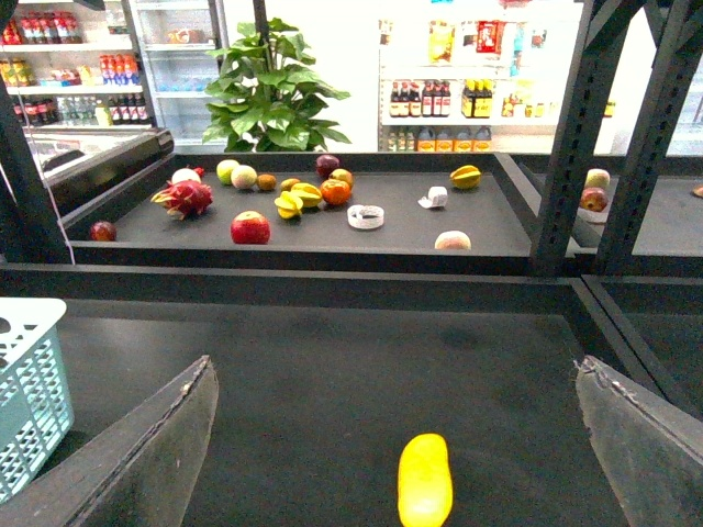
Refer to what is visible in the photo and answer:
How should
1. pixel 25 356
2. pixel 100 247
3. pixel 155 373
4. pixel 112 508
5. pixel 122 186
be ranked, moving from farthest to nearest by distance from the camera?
pixel 122 186 → pixel 100 247 → pixel 155 373 → pixel 25 356 → pixel 112 508

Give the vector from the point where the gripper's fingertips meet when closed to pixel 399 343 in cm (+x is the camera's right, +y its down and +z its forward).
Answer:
(7.5, 10.8, 66.6)

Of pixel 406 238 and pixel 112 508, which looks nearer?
pixel 112 508

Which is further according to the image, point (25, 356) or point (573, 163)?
point (573, 163)

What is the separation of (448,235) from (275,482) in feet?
2.17

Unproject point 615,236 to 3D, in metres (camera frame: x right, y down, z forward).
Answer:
(0.495, -0.060, 0.814)

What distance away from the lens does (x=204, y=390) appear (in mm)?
93

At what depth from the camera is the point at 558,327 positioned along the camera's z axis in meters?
0.79

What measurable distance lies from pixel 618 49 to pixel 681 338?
0.50m

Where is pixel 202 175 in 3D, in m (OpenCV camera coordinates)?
(-0.524, -0.329, 1.532)

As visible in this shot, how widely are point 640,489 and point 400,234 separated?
42.01 inches

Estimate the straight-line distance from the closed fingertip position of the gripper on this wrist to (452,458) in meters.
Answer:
0.54

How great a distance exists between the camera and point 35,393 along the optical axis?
527mm

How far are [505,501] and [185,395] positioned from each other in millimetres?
547

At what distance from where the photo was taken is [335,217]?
1218 millimetres

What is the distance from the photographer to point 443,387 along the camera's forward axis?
26.66 inches

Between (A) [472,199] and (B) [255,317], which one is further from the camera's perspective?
(A) [472,199]

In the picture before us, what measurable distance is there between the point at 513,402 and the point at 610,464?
611 millimetres

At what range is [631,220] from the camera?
0.80 metres

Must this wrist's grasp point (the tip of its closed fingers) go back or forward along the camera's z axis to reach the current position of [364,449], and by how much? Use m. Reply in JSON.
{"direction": "forward", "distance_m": 0.483}

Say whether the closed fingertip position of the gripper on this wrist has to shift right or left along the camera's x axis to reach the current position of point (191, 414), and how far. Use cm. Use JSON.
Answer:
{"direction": "left", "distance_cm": 3.9}

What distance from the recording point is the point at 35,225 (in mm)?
873

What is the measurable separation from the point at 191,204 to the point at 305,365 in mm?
692

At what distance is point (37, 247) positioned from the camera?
902mm

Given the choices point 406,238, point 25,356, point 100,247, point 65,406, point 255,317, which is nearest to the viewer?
point 25,356

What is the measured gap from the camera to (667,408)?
0.257 ft

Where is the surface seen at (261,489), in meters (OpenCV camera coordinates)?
(-0.111, 0.273, 0.537)
